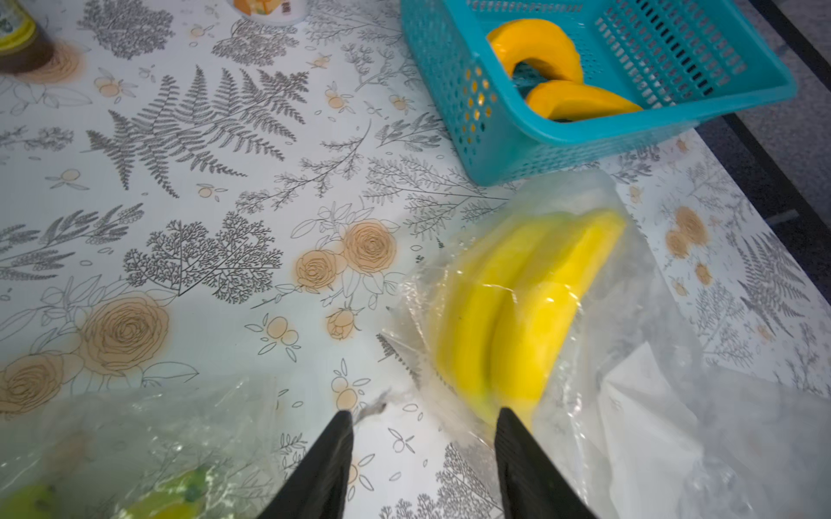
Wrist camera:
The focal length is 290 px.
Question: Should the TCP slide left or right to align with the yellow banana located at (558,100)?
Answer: Right

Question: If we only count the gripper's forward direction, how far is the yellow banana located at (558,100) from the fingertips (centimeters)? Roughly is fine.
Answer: ~25 centimeters

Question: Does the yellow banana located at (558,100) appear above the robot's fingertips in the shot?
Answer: Yes

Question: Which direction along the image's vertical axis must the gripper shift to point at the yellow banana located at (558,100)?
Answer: Up

